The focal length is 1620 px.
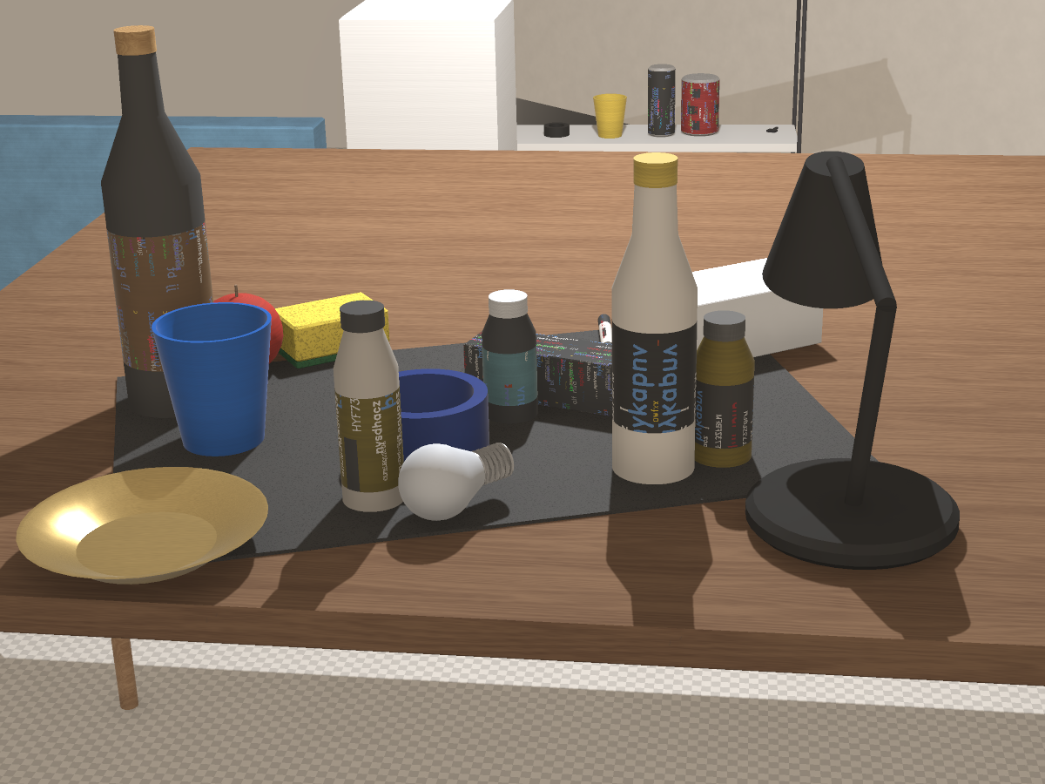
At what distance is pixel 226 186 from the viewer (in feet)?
6.426

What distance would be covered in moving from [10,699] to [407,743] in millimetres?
648

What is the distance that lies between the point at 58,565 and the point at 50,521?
0.218ft

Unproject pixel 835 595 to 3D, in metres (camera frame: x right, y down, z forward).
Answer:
(0.196, 0.127, 1.015)

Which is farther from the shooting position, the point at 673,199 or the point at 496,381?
the point at 496,381

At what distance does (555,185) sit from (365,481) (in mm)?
873

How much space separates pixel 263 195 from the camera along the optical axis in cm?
191.8

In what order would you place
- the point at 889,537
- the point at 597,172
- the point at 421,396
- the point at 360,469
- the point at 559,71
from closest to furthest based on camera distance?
the point at 889,537, the point at 360,469, the point at 421,396, the point at 597,172, the point at 559,71

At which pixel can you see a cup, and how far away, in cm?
(217, 374), 119.0 cm

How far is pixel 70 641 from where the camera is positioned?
8.884ft

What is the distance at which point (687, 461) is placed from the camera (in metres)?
1.167

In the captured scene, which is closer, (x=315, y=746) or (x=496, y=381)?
(x=496, y=381)

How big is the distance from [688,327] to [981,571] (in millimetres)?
255

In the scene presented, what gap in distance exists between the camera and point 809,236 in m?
1.118

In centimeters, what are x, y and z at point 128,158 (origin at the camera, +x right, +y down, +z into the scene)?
(-29.8, -17.7, 122.7)

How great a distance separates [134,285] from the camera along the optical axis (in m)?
1.256

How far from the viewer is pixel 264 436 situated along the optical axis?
49.41 inches

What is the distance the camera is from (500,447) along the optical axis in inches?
44.73
